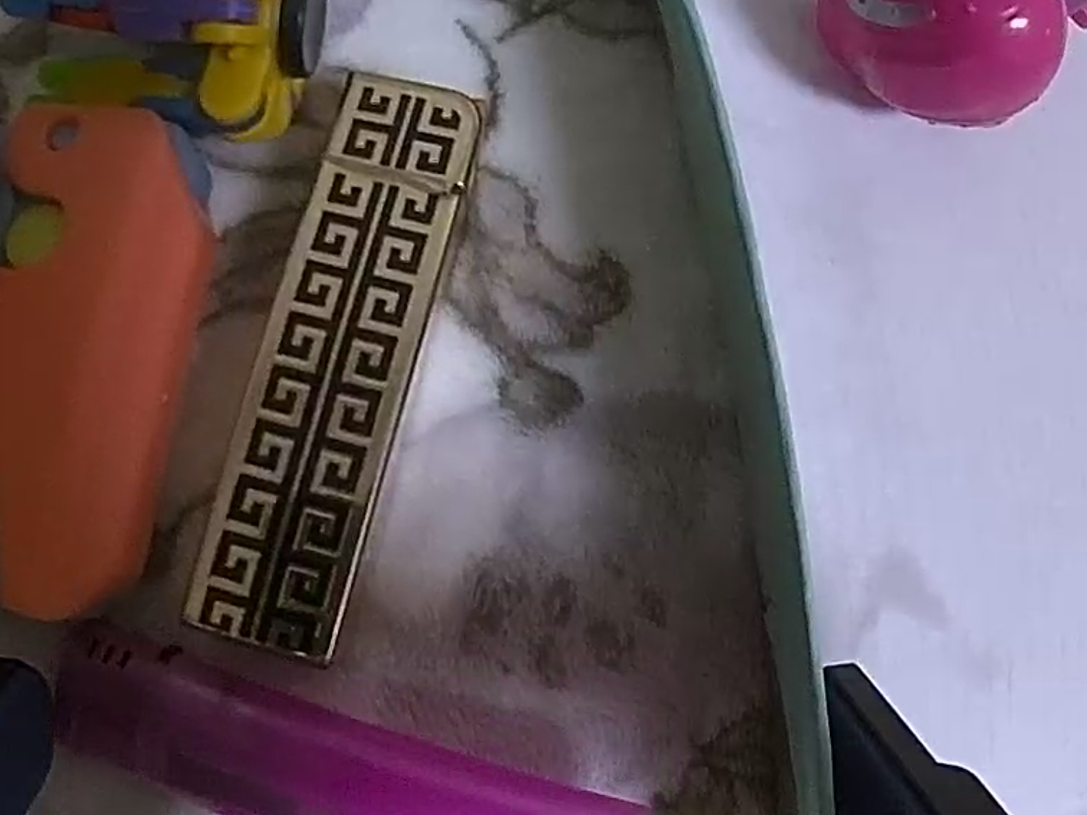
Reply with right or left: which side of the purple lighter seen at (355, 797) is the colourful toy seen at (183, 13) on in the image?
Left.

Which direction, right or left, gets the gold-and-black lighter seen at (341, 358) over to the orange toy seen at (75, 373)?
Left.

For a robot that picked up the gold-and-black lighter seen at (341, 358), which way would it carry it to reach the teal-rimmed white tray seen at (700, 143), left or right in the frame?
Right.

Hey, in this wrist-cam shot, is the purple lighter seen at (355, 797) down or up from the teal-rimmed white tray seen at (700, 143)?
Down.

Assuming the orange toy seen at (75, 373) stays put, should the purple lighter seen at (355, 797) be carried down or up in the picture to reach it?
Up.

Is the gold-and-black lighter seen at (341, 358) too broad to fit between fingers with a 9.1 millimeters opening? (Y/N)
Y.

